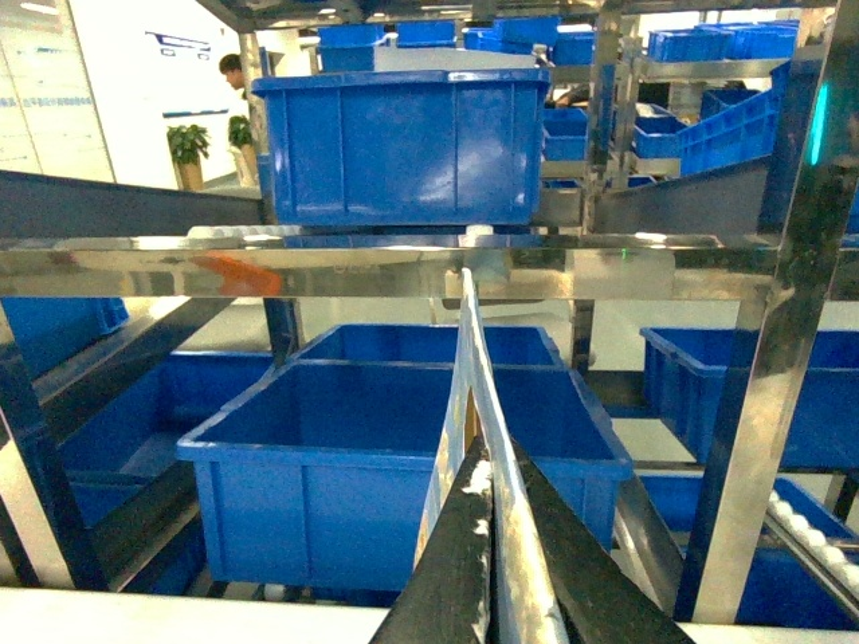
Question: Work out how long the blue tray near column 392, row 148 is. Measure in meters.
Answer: 0.318 meters.

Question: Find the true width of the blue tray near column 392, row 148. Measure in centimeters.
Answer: 16.8 centimeters.

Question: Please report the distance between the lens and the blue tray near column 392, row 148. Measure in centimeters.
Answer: 63.2 centimeters.

